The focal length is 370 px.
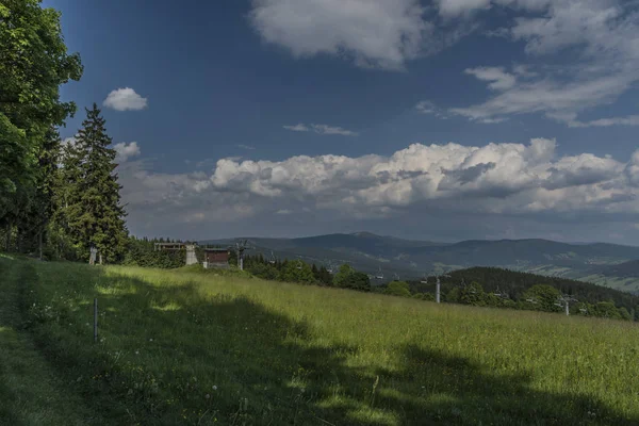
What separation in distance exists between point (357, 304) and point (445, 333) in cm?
574

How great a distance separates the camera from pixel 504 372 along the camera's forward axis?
8.84 metres

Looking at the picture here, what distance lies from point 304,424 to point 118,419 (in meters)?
2.79

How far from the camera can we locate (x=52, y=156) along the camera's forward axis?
47594 millimetres

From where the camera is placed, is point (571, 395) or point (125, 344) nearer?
point (571, 395)

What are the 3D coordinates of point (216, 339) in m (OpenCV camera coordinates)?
(-2.98, 3.66, 10.73)

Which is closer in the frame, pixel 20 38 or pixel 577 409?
pixel 577 409

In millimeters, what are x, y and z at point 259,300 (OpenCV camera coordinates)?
(-2554, 3729, 15727)

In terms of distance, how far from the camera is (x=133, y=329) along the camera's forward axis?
1070cm

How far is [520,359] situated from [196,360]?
26.2 ft

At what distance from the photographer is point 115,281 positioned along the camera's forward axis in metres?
17.2

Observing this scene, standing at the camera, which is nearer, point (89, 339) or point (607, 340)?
point (89, 339)

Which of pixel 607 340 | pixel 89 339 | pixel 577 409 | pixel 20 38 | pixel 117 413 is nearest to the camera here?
pixel 117 413

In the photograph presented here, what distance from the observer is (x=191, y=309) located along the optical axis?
45.6 ft

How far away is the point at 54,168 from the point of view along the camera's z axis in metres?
50.4

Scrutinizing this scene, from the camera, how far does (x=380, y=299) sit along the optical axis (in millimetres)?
19547

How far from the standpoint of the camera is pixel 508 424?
20.7 ft

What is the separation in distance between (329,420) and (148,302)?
33.8 feet

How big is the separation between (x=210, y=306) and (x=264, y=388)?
796cm

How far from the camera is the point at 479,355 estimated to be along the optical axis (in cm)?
979

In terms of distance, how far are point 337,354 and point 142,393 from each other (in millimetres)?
4967

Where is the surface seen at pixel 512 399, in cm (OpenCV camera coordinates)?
(378, 366, 725)

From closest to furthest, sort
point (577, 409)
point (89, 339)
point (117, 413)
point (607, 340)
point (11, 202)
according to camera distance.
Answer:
point (117, 413) < point (577, 409) < point (89, 339) < point (607, 340) < point (11, 202)
